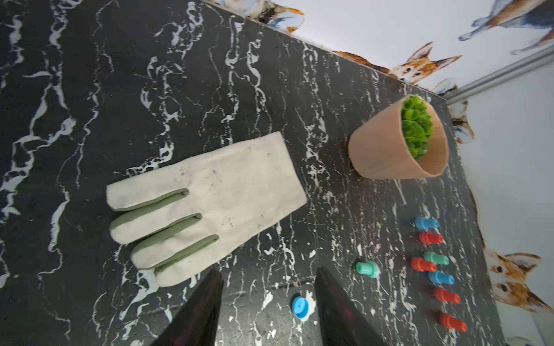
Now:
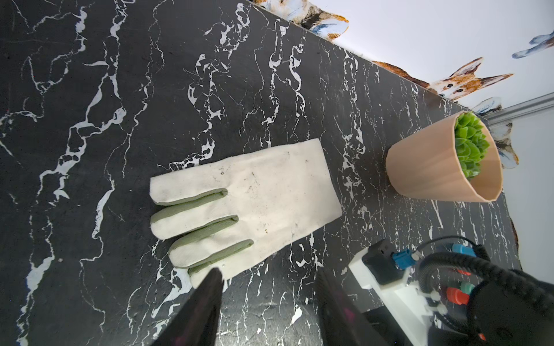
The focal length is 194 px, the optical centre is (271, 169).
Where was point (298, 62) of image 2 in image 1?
[256, 58]
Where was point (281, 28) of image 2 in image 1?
[236, 24]
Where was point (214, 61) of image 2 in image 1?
[167, 63]
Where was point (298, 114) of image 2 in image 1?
[258, 109]
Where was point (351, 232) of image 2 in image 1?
[318, 217]
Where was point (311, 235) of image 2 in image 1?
[277, 224]
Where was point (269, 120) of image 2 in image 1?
[229, 117]
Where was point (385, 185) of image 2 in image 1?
[349, 170]
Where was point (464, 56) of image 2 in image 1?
[415, 42]
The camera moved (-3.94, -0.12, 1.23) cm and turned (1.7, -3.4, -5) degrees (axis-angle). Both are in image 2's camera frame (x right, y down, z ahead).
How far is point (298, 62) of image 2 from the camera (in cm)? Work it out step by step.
Same point in image 1: (256, 58)
Lens distortion: small, but non-square pixels can throw off triangulation
Estimated depth ~ 35.5 cm
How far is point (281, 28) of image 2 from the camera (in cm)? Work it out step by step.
Same point in image 1: (236, 24)
Lens distortion: small, but non-square pixels can throw off triangulation
Estimated depth ~ 35.6 cm
